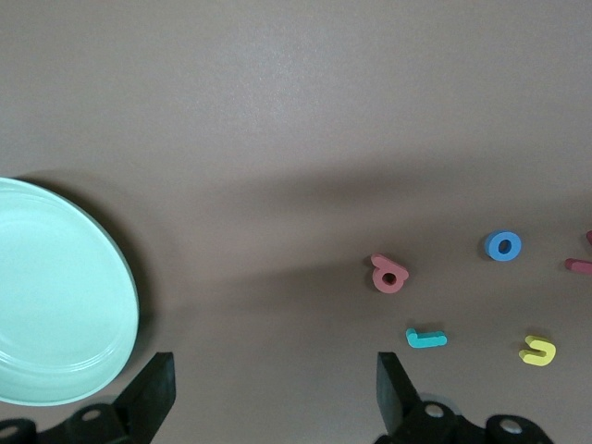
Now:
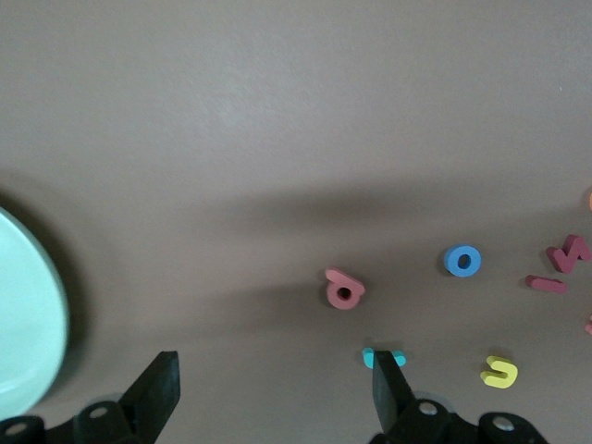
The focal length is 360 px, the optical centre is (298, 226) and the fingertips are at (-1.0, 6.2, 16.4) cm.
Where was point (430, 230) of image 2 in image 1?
[471, 217]
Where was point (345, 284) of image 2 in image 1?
[390, 270]
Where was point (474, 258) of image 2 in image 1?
[514, 243]
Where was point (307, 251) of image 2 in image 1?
[354, 238]
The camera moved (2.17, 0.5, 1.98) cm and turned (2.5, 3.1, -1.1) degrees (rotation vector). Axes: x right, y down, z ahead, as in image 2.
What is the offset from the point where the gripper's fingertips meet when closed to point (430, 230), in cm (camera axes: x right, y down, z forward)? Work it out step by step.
Match in image 1: (471, 217)
Lens distortion: small
Without the rotation = (471, 217) rotated by (-2.5, -3.1, 1.1) degrees = (448, 236)
Disparity in x = 448 - 430 = 18 px
Pixels from centre = 448 - 298 = 150 px
Depth = (focal length * move right - pixels from centre * move ahead) / disparity = (360 * 2.17 - 150 * 1.98) / 18 = (781.2 - 297) / 18 = 484.2 / 18 = 26.9 cm
Right of the camera = (x - centre x) * depth / focal length = (430 - 298) * 26.9 / 360 = 9.9 cm
Down from the camera = (y - centre y) * depth / focal length = (230 - 226) * 26.9 / 360 = 0.3 cm
Offset = (right, down, depth) - fingertips = (9.9, 0.3, 26.9) - (-1.0, 6.2, 16.4) = (10.9, -5.9, 10.5) cm
Is that point where the fingertips would close? no
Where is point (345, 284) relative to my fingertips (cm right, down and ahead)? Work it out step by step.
Match in image 1: (390, 270)
Lens distortion: small
Without the rotation = (390, 270) rotated by (-2.5, -3.1, 1.1) degrees = (369, 287)
Disparity in x = 369 - 345 = 24 px
Pixels from centre = 369 - 298 = 71 px
Depth = (focal length * move right - pixels from centre * move ahead) / disparity = (360 * 2.17 - 71 * 1.98) / 24 = (781.2 - 140.58) / 24 = 640.62 / 24 = 26.7 cm
Right of the camera = (x - centre x) * depth / focal length = (345 - 298) * 26.7 / 360 = 3.5 cm
Down from the camera = (y - centre y) * depth / focal length = (284 - 226) * 26.7 / 360 = 4.3 cm
Offset = (right, down, depth) - fingertips = (3.5, 4.3, 26.7) - (-1.0, 6.2, 16.4) = (4.5, -1.9, 10.3) cm
Is that point where the fingertips would close? no
